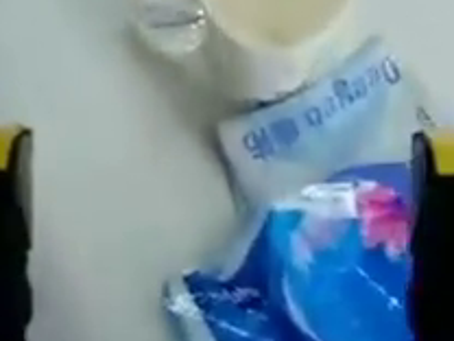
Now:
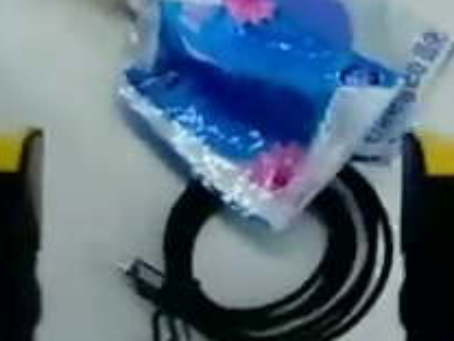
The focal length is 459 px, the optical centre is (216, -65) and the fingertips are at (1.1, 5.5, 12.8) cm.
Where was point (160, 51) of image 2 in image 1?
[247, 263]
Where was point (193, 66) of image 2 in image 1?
[287, 328]
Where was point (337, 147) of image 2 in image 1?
out of view
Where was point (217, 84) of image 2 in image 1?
out of view
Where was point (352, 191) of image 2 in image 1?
out of view
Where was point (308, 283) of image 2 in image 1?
out of view
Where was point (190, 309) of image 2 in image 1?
out of view
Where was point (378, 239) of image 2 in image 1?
out of view
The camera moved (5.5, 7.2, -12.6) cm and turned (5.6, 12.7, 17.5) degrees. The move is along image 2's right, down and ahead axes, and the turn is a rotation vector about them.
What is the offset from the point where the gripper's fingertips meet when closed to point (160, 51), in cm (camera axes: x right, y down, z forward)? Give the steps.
Same point in image 1: (247, 263)
Lens distortion: too large to triangulate
Depth: about 26.4 cm
Right of the camera: about -3.3 cm
Down from the camera: about 6.9 cm
From the fingertips = (right, down, depth) - fingertips = (-3.3, 6.9, 26.4) - (1.1, 5.5, 12.8) = (-4.4, 1.4, 13.6) cm
Would closing now pinch that exact spot? no
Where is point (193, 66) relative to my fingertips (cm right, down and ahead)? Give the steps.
Same point in image 1: (287, 328)
Lens distortion: too large to triangulate
Depth: about 24.6 cm
Right of the camera: about -1.3 cm
Down from the camera: about 7.3 cm
From the fingertips = (right, down, depth) - fingertips = (-1.3, 7.3, 24.6) - (1.1, 5.5, 12.8) = (-2.4, 1.8, 11.8) cm
Would closing now pinch that exact spot? no
